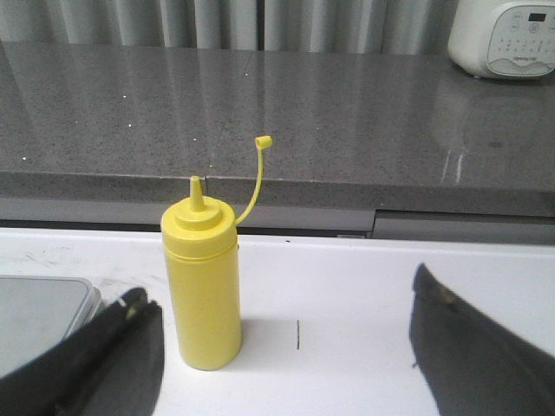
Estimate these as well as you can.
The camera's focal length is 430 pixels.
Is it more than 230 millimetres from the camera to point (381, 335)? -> yes
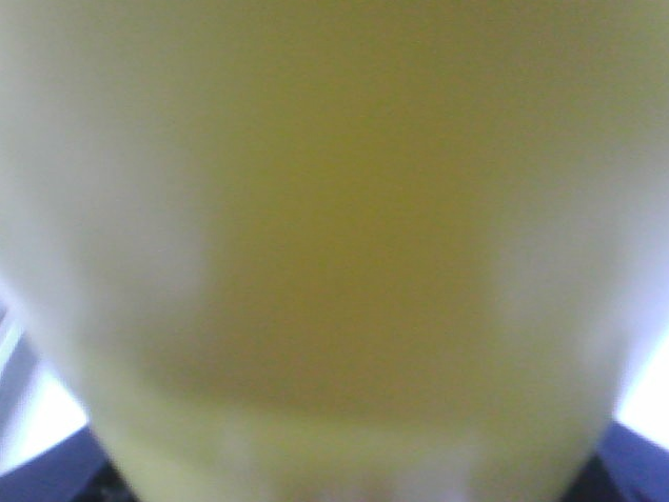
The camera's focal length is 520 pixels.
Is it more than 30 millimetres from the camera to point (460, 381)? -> yes
